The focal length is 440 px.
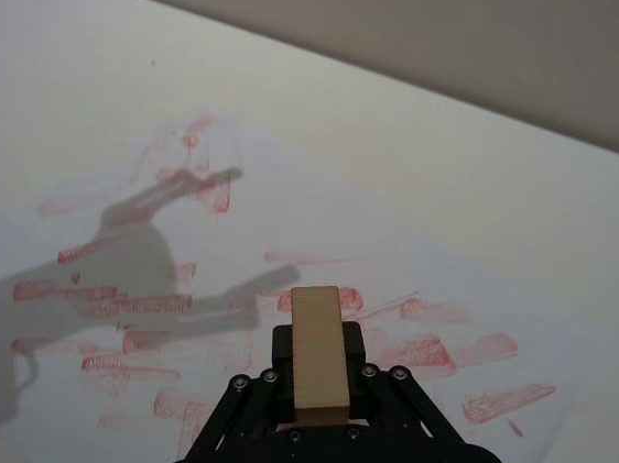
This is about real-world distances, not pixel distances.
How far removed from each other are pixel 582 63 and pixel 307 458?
285 mm

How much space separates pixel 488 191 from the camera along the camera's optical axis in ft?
0.874

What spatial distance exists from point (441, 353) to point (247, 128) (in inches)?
7.88

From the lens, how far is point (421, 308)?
216 mm

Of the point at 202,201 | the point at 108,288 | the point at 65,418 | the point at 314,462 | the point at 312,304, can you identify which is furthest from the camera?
the point at 202,201

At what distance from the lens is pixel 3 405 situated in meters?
0.190

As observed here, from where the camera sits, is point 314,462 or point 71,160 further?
point 71,160

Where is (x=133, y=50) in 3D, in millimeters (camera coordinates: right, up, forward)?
(-158, 163, 383)

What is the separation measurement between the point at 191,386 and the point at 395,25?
0.287m

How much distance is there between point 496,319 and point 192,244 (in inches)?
6.47

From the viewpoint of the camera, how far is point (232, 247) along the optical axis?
0.792 ft

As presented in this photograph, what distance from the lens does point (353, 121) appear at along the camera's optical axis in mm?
310

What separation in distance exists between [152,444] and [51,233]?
0.472ft

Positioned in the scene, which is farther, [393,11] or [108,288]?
[393,11]

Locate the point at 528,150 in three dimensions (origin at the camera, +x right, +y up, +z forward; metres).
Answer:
(0.145, 0.054, 0.287)

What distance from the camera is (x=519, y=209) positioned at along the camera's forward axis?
25.7 centimetres

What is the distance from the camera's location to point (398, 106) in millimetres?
320

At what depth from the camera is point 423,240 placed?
0.243 m

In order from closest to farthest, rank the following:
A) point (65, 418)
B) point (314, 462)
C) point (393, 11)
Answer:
point (314, 462) < point (65, 418) < point (393, 11)

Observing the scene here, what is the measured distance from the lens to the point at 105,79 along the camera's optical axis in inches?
14.01

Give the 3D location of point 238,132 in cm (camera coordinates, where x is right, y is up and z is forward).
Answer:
(-5.1, 7.1, 30.7)

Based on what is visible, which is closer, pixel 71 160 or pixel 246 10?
pixel 71 160
